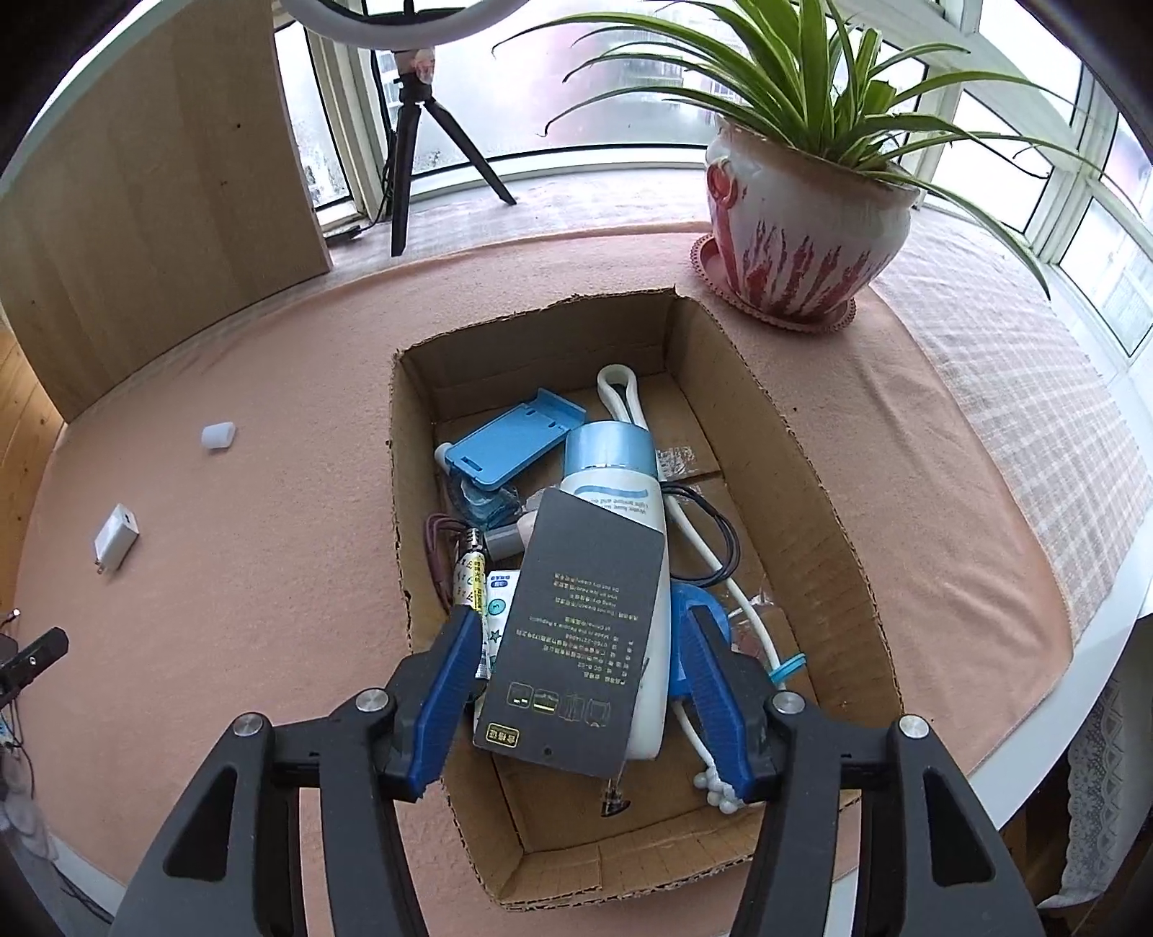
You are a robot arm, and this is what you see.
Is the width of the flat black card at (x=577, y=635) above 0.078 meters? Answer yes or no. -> no
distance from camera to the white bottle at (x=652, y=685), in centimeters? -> 14.4 centimeters
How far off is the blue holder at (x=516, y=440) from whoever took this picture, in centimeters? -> 23.1 centimeters
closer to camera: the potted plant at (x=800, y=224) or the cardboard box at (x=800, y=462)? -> the cardboard box
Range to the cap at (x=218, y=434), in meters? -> 0.263 meters
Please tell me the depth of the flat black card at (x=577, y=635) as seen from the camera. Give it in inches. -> 5.9 inches
